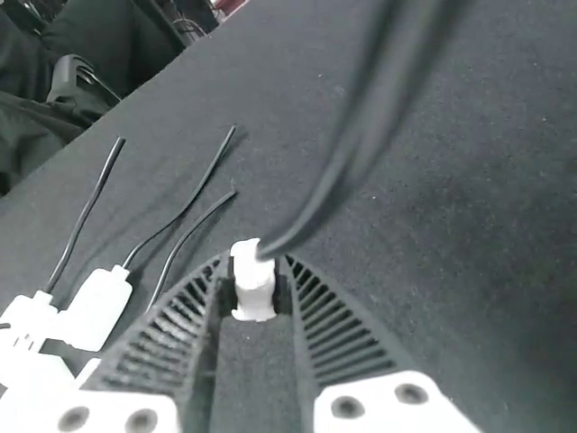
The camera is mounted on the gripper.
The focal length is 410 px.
> Need the closer of pixel (x=482, y=210) and the small white two-prong plug at (x=249, y=303) to the camera.
Should be the small white two-prong plug at (x=249, y=303).
> Need the closer of pixel (x=50, y=253) and the loose plugs at (x=98, y=305) to the camera.
Should be the loose plugs at (x=98, y=305).
> Need the closer of pixel (x=468, y=159) and pixel (x=151, y=290) to the camera.
Should be pixel (x=468, y=159).
> Need the closer of pixel (x=163, y=54) and pixel (x=416, y=289) to the camera.
Should be pixel (x=416, y=289).
> Give me the direct distance from pixel (x=163, y=54) to pixel (x=468, y=159).
Straight line: 974 mm.
> What's the distance to pixel (x=517, y=248) from the camera position?
Looks like 193 mm.
> I'd like to know the distance between the small white two-prong plug at (x=249, y=303) and the loose plugs at (x=98, y=305).
About 180 mm.
